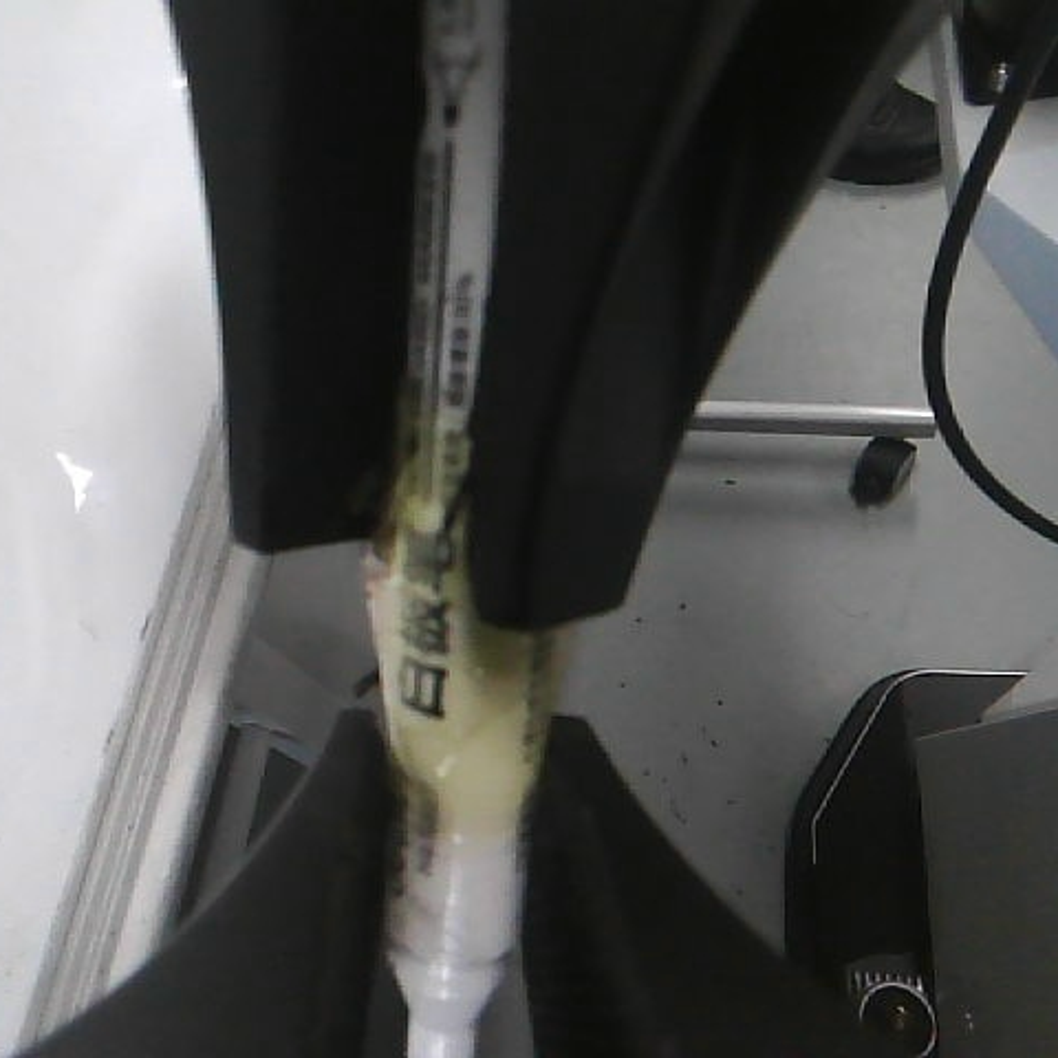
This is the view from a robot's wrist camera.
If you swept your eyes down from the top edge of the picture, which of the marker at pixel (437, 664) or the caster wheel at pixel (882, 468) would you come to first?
the caster wheel
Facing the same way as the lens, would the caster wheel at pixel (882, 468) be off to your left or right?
right
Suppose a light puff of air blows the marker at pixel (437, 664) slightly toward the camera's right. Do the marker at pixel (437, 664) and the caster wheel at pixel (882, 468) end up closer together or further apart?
closer together
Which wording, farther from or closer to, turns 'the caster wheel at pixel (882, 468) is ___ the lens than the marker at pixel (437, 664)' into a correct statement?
farther from
